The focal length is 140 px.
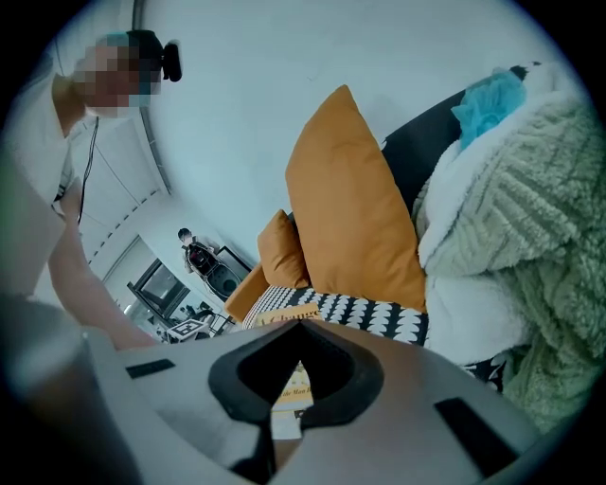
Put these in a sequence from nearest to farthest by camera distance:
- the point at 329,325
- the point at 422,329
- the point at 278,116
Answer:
the point at 329,325, the point at 422,329, the point at 278,116

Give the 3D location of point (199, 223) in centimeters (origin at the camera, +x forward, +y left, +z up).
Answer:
(191.5, 162.6, 33.5)

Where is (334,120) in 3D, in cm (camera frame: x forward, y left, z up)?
(24.9, -6.5, 26.7)

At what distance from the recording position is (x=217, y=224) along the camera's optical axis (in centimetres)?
152.9

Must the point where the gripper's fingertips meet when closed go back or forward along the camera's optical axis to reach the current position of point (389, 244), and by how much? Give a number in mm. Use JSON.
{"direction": "forward", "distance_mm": 116}

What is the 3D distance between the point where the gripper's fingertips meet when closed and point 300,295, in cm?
47.9

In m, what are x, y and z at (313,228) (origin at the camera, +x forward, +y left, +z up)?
(0.377, -0.025, 0.042)

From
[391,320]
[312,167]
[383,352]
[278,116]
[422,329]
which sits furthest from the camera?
[278,116]

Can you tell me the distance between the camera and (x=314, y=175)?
324 millimetres

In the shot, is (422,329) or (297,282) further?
(297,282)

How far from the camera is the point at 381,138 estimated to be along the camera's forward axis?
30.5 cm

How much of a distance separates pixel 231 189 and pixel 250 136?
45.7 centimetres

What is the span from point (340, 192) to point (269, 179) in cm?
51.7

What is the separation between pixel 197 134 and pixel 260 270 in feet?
3.38

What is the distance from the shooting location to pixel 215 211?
1310 millimetres

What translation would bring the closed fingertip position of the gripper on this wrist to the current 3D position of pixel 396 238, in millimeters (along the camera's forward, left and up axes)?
(108, -159, 64)

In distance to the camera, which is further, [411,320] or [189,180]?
[189,180]

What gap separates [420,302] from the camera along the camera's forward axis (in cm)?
19.9

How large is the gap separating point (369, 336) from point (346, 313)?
11.62 inches

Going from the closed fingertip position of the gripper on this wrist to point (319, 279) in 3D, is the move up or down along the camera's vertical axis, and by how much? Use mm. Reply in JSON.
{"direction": "down", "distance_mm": 50}

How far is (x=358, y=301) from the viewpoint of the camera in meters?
0.34

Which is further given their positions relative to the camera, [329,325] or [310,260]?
[310,260]

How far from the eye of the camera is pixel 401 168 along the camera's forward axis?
269mm

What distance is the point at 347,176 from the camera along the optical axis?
25.2 centimetres

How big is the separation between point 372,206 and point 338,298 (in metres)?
0.29

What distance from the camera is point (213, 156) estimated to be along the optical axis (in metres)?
0.75

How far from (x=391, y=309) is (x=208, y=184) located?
137.5 centimetres
